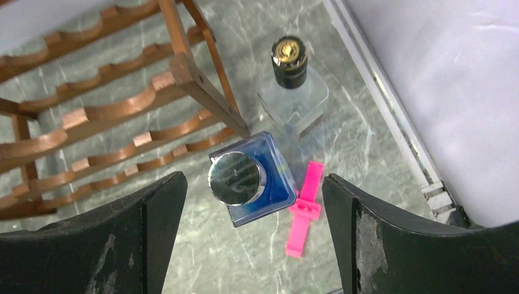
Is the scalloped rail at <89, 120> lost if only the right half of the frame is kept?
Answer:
yes
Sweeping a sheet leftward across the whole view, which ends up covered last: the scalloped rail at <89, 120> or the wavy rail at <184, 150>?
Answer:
the scalloped rail
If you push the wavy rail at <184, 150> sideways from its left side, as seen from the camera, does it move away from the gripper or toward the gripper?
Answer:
toward the gripper
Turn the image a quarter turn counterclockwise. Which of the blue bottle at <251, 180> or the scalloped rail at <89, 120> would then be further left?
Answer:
the scalloped rail
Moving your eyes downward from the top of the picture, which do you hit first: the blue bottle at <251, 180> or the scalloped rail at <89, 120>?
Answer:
the scalloped rail
